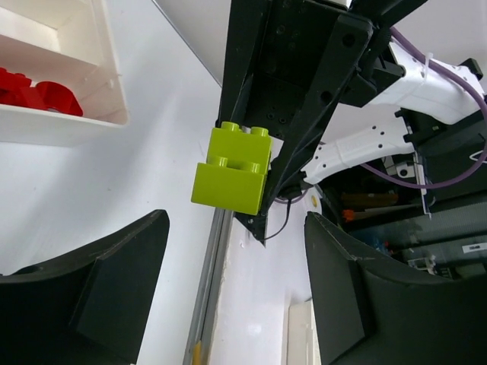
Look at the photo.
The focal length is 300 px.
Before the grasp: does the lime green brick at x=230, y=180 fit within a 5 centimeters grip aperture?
Yes

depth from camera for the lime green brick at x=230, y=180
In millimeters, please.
Estimated at 141 millimeters.

